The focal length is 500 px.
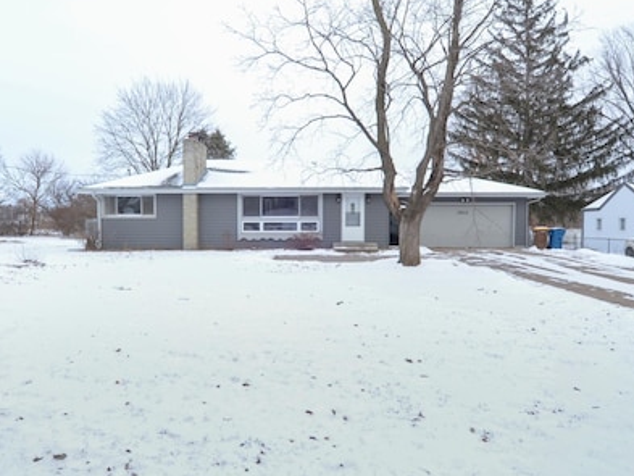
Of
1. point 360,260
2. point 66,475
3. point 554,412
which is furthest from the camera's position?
point 360,260

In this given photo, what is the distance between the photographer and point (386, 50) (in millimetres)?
12827

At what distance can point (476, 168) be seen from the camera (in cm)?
1433

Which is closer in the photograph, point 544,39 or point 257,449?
point 257,449

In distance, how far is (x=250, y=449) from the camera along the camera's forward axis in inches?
144

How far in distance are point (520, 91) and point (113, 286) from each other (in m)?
10.5

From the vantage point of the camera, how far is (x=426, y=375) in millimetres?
5126

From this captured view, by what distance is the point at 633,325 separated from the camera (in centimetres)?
745

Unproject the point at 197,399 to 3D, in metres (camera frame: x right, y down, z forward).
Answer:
(-1.06, 1.43, 4.35)

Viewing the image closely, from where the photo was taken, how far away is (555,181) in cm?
3457

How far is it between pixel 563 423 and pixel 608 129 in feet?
117

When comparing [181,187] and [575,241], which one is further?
[575,241]

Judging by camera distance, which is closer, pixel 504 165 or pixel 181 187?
pixel 504 165

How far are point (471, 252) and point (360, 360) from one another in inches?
581

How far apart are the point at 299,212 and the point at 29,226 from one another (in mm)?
26681

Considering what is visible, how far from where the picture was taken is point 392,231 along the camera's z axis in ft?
73.8

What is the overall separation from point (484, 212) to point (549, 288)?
11.9 m

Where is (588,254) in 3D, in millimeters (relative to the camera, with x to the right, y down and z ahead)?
(10482, 628, 19783)

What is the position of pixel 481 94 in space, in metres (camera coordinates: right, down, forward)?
(4.34, -3.81, 13.42)

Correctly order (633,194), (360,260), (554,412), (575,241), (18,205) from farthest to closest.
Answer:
1. (18,205)
2. (575,241)
3. (633,194)
4. (360,260)
5. (554,412)

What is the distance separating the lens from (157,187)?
20004 mm

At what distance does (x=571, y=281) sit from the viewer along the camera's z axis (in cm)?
1190

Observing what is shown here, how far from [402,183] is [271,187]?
17.4 ft
